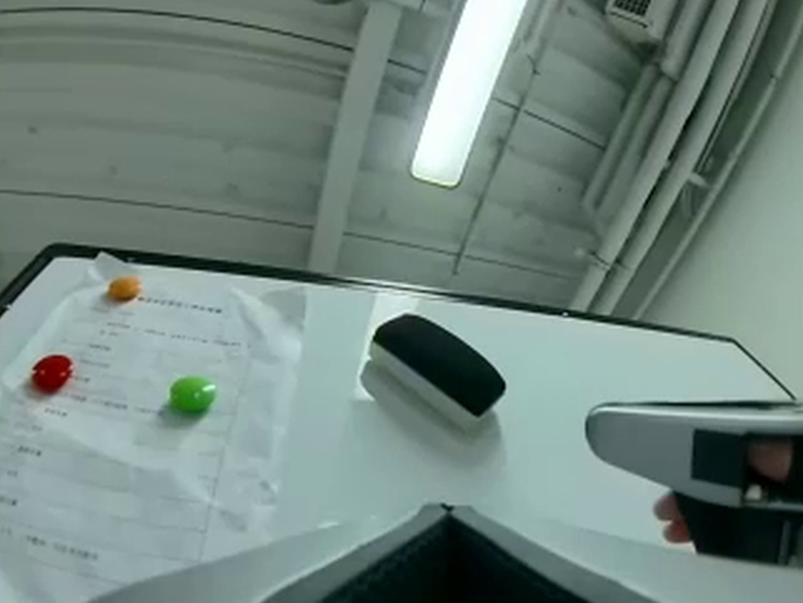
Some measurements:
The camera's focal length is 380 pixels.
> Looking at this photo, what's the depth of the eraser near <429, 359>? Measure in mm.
Approx. 292 mm.
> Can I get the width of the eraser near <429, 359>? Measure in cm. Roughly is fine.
Approx. 6 cm.
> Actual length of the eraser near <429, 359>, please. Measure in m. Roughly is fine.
Approx. 0.11 m.
